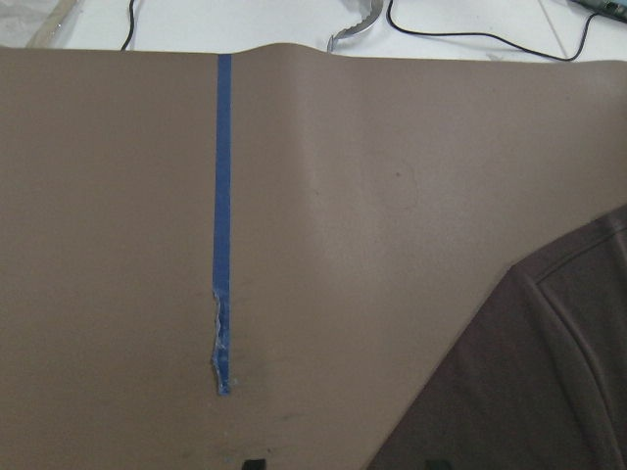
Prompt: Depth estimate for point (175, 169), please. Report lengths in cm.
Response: 30.3 cm

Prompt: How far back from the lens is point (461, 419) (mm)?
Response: 247 mm

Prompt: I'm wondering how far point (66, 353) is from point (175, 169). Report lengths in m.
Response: 0.130 m

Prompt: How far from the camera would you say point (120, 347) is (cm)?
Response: 24.7 cm

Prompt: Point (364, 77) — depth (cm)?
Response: 36.1 cm

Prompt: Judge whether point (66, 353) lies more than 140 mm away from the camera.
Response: Yes

